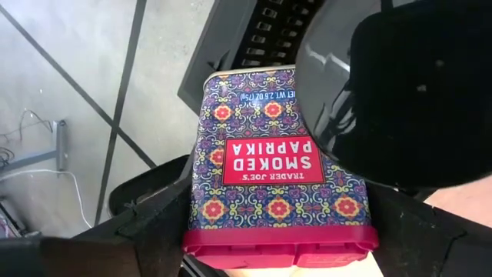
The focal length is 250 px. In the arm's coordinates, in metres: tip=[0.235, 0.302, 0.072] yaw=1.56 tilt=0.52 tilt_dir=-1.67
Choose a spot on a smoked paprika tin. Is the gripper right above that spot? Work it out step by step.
Smoked paprika tin: at (281, 165)
Going straight down, the gripper lands at: (271, 184)
Error right in the picture ≈ 0.009 m
Error up in the picture ≈ 0.015 m
Picture right, in the arm's axes = (cos(yaw), sin(yaw)) = (cos(1.56), sin(1.56)) = (0.011, 1.000)
Picture up, in the arm's axes = (-sin(yaw), cos(yaw)) = (-1.000, 0.011)
Move = error right × picture right + error up × picture up = 0.009 × (0.011, 1.000) + 0.015 × (-1.000, 0.011) = (-0.015, 0.009) m
New position = tip + move = (0.235, 0.302) + (-0.015, 0.009) = (0.220, 0.311) m
Length of the move = √((-0.015)² + 0.009²) = 0.017 m
Lined up (within 0.02 m)? 0.017 < 0.02, so yes
